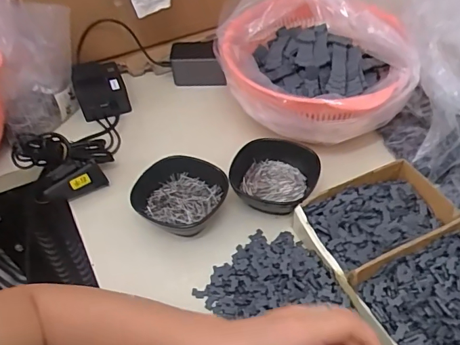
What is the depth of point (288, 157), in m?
0.54
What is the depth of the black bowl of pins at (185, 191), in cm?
53.8
